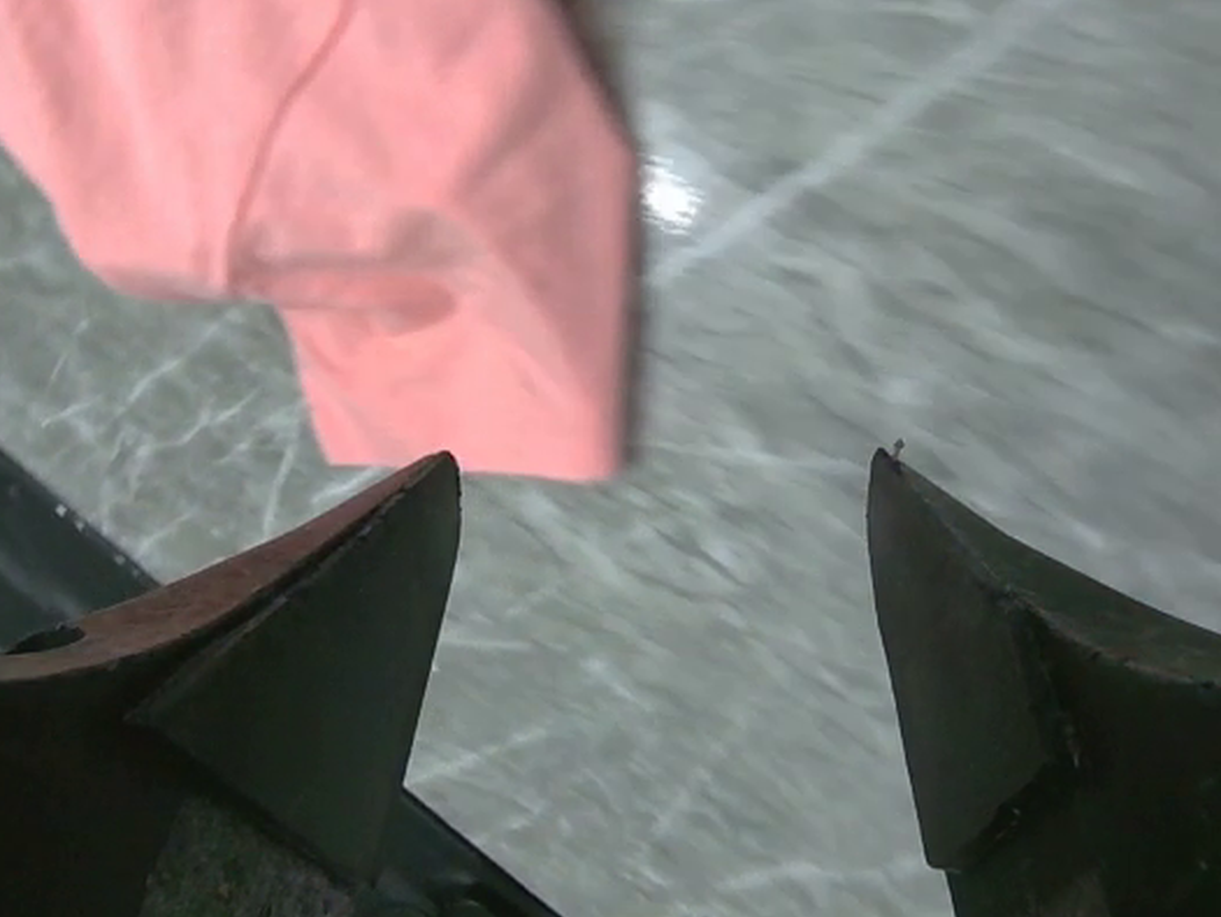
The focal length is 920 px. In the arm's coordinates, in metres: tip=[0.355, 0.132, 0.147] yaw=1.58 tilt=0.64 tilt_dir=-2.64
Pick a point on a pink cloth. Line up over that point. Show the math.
Pink cloth: at (268, 45)
Going straight down, the gripper lands at: (832, 288)
Offset right in the picture ≈ -0.147 m
Offset up in the picture ≈ 0.069 m
Picture right, in the arm's axes = (cos(yaw), sin(yaw)) = (cos(1.58), sin(1.58)) = (-0.009, 1.000)
Picture up, in the arm's axes = (-sin(yaw), cos(yaw)) = (-1.000, -0.009)
Move = offset right × picture right + offset up × picture up = -0.147 × (-0.009, 1.000) + 0.069 × (-1.000, -0.009) = (-0.068, -0.148) m
Target = tip + move = (0.355, 0.132) + (-0.068, -0.148) = (0.287, -0.016) m
Distance to move = √((-0.068)² + (-0.148)²) = 0.163 m
Lined up to begin with (within 0.02 m)? 0.163 ≥ 0.02, so no
